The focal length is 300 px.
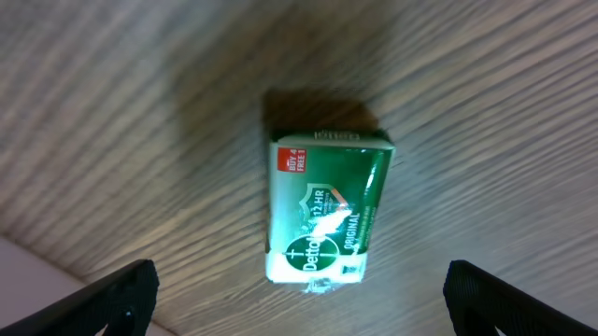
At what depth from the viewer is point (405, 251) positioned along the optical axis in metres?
0.203

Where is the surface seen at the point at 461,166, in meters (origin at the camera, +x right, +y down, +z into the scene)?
(0.094, 0.000, 0.172)

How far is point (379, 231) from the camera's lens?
0.193 metres

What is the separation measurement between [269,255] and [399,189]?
0.084 m

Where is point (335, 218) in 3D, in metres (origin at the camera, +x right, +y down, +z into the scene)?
(0.019, 0.025, 0.148)

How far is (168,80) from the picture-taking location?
0.142 meters

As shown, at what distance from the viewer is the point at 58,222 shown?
7.04 inches

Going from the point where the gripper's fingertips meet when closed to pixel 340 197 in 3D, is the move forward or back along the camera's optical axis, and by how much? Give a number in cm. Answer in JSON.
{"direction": "forward", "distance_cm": 4.8}

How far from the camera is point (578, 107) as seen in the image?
0.157 m

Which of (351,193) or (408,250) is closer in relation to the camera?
(351,193)

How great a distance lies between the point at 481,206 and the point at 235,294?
175mm

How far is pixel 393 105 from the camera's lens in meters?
0.152

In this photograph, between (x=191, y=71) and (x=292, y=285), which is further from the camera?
(x=292, y=285)

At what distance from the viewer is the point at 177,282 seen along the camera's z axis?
20.8 cm

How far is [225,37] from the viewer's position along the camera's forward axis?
13.3 centimetres

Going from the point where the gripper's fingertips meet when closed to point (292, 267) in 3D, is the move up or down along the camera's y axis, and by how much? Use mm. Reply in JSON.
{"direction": "down", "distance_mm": 19}

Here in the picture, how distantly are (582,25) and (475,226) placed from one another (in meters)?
0.119

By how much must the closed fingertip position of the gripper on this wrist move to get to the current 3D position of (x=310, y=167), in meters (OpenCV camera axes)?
(0.007, -0.035, 0.041)

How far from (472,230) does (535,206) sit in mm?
40

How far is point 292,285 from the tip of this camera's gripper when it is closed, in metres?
0.128

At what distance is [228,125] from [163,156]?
40 millimetres

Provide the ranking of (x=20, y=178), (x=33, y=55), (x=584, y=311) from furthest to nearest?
(x=584, y=311) → (x=20, y=178) → (x=33, y=55)

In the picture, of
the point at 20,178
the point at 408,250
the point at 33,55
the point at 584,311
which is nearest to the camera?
the point at 33,55

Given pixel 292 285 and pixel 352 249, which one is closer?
pixel 352 249

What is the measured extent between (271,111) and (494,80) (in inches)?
4.38

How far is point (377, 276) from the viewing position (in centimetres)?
21.4

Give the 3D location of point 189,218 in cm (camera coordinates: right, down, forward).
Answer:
(-6.4, 3.1, 18.2)
